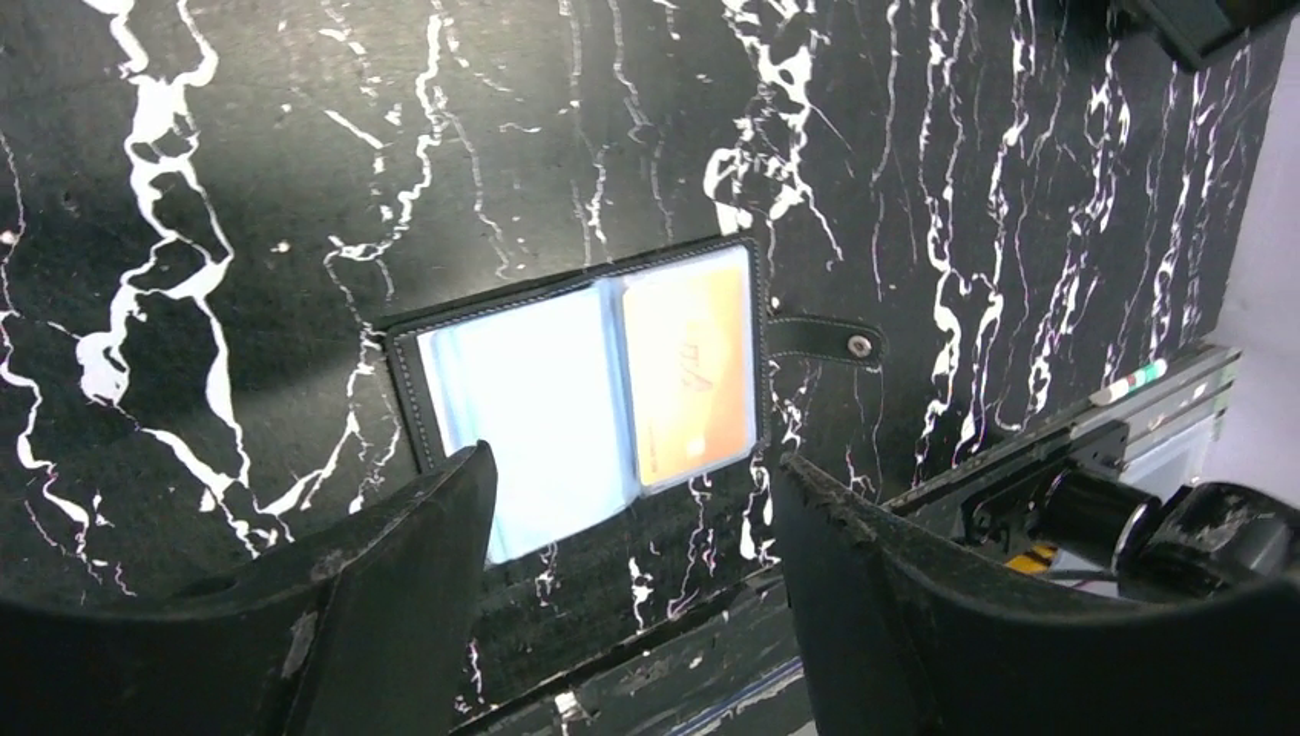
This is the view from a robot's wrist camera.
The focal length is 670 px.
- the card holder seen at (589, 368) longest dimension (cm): 14.9
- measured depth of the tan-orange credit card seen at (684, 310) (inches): 10.4
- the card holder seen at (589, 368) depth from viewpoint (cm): 24.9
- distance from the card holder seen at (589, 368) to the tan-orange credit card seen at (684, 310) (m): 0.046
